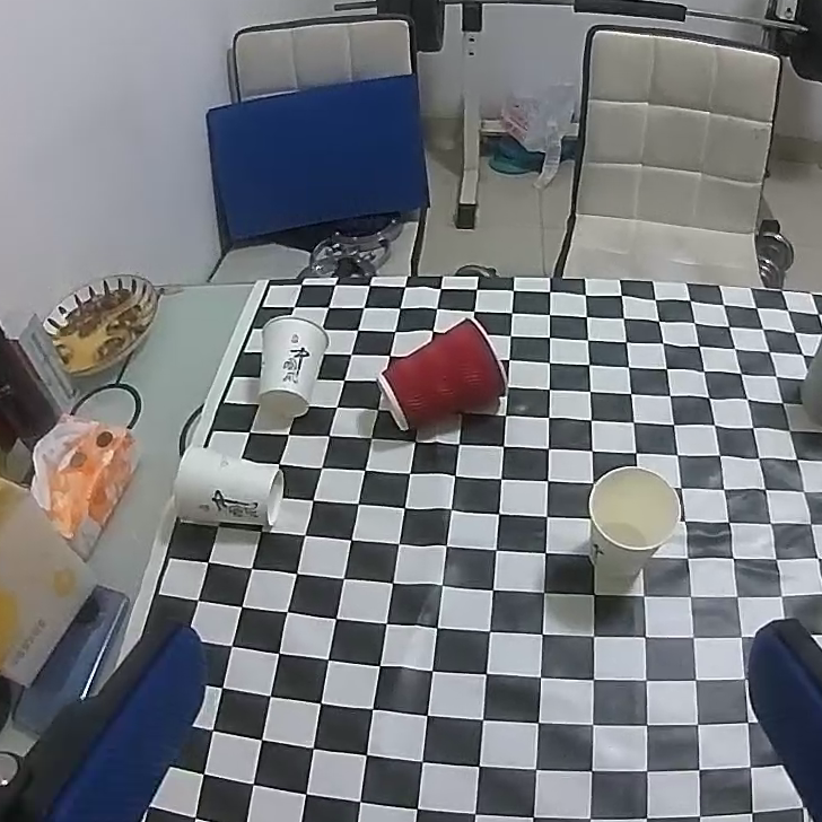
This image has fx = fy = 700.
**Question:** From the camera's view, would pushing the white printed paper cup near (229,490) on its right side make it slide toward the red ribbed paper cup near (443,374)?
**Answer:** no

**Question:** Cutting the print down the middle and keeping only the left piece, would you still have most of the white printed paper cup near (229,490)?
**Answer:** yes

